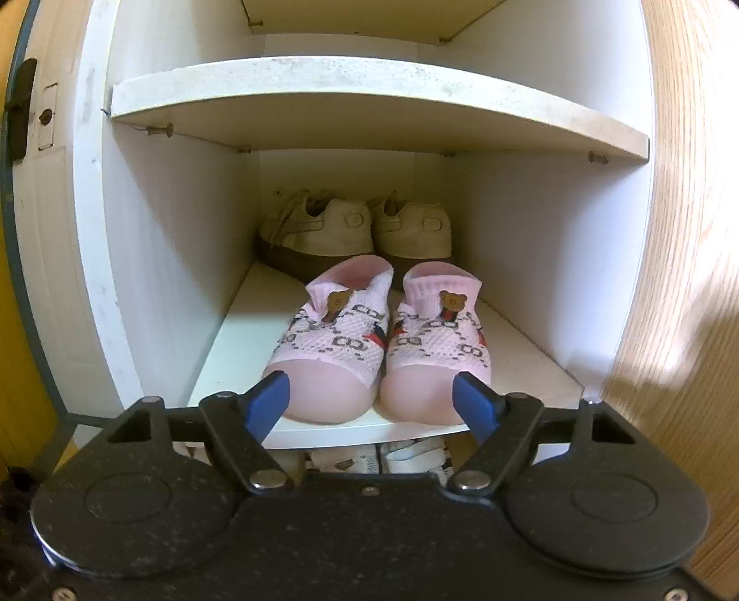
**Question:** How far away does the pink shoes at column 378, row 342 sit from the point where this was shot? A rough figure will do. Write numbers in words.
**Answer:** Twenty centimetres.

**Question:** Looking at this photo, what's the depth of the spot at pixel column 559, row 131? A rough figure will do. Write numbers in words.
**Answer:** Fourteen centimetres.

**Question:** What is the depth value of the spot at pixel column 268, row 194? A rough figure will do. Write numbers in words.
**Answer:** Forty-five centimetres.

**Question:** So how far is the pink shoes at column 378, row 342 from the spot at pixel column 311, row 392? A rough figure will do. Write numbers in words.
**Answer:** Five centimetres.

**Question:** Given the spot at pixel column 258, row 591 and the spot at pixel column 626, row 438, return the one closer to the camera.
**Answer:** The spot at pixel column 258, row 591.

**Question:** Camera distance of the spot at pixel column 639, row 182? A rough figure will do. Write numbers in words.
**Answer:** Fourteen centimetres.

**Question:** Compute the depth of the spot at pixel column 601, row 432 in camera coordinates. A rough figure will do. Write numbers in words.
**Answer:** Eight centimetres.

